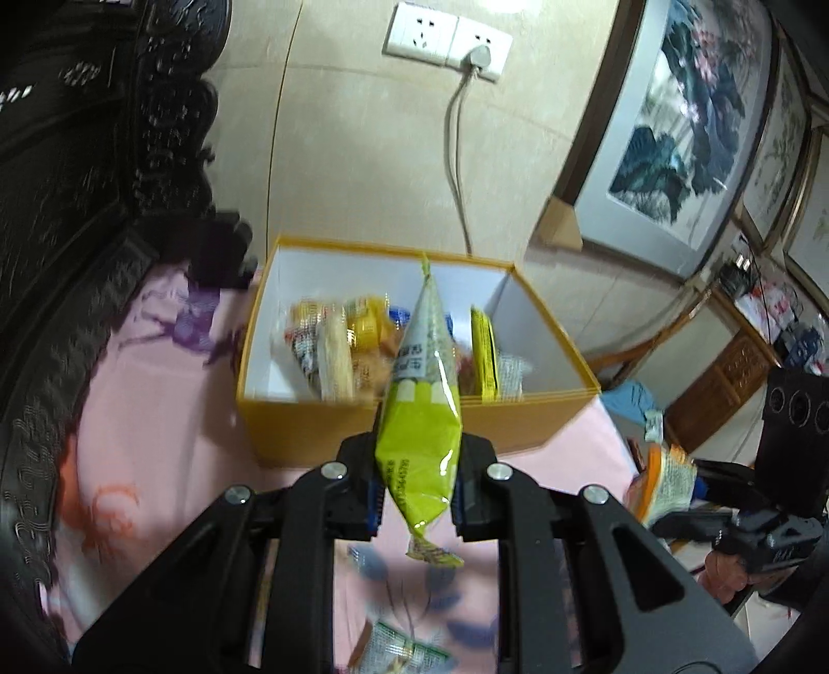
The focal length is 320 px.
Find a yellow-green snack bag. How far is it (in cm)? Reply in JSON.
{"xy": [420, 415], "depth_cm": 8.7}
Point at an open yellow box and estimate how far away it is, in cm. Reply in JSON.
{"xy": [311, 431], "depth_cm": 22.0}
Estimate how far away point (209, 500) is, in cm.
21.4
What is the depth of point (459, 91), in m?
0.369
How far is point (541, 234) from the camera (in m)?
0.547
